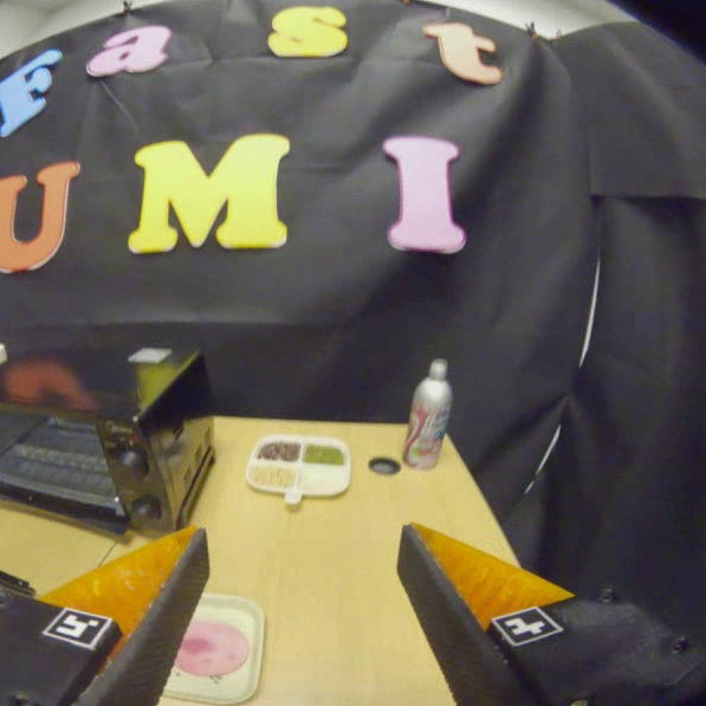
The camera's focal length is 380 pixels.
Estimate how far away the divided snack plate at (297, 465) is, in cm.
61.1
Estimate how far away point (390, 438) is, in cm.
73.1
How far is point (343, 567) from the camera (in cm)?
41.4
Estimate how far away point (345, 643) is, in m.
0.300
